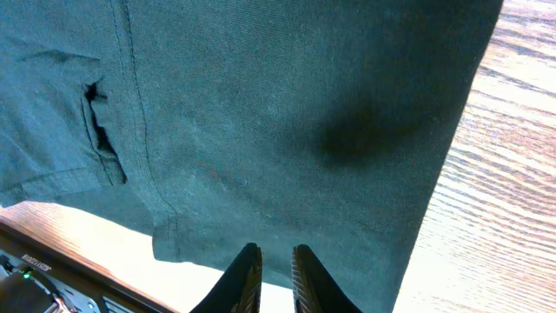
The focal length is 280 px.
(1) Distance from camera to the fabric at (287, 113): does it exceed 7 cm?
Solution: yes
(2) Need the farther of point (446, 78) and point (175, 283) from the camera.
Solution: The farther one is point (175, 283).
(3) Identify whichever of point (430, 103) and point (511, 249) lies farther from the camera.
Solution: I think point (511, 249).
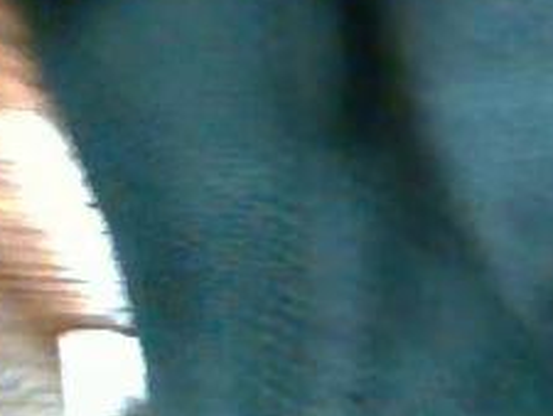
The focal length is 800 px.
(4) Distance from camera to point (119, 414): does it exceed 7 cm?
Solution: yes
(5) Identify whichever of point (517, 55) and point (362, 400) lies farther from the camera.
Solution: I think point (362, 400).
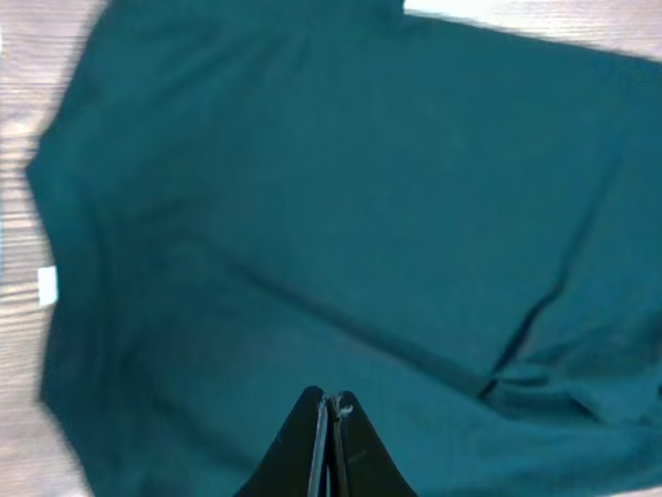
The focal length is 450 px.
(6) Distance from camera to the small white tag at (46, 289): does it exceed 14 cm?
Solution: yes
